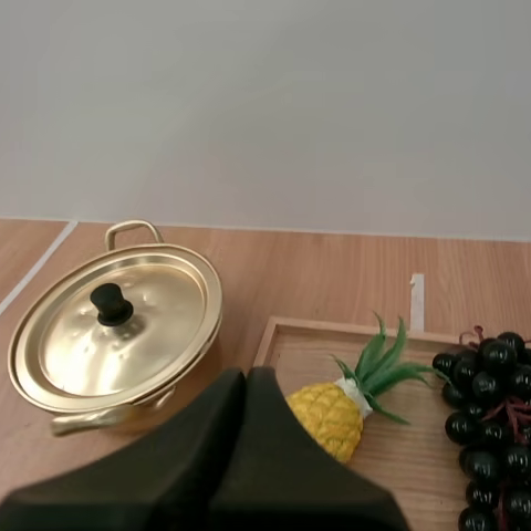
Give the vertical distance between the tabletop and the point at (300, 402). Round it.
around 7 centimetres
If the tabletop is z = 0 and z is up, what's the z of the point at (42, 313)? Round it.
around 7 centimetres
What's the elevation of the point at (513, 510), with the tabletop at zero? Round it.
around 4 centimetres
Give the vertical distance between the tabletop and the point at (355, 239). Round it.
around 0 centimetres
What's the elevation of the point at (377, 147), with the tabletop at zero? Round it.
around 11 centimetres
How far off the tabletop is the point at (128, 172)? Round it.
around 8 centimetres
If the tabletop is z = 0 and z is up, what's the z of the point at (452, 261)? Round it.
around 0 centimetres
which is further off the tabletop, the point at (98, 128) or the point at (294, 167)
the point at (98, 128)
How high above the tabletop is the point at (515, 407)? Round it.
around 5 centimetres
